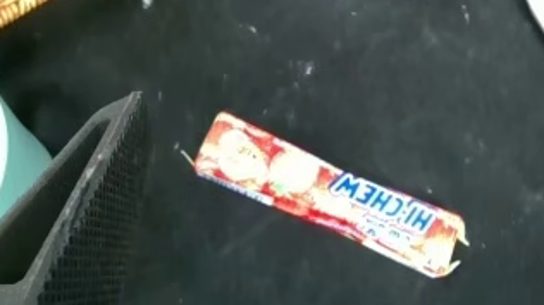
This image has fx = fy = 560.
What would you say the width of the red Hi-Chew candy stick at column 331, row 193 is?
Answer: 2.6 cm
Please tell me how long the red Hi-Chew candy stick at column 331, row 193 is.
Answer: 12.5 cm
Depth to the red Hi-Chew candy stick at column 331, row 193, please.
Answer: 25.2 cm
